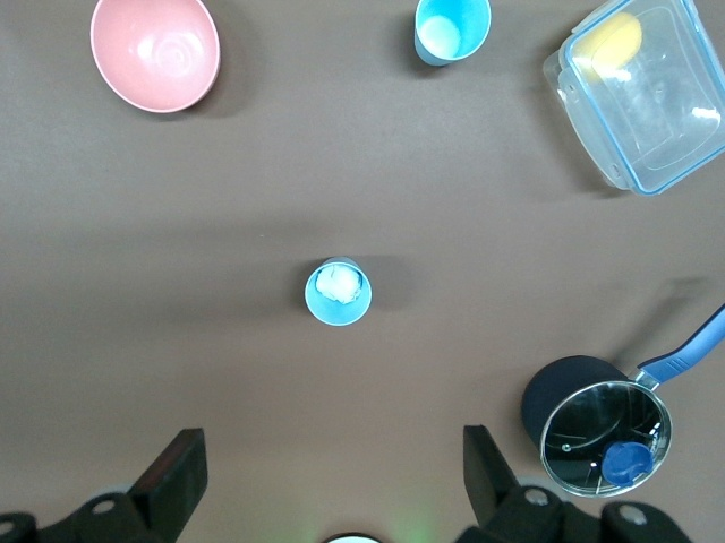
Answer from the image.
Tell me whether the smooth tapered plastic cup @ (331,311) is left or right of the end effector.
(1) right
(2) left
2
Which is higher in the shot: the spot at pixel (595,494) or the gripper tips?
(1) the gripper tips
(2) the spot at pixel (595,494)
1
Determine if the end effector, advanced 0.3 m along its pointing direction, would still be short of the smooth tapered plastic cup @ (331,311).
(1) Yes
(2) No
1
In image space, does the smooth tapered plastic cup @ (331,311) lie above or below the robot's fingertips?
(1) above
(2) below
1
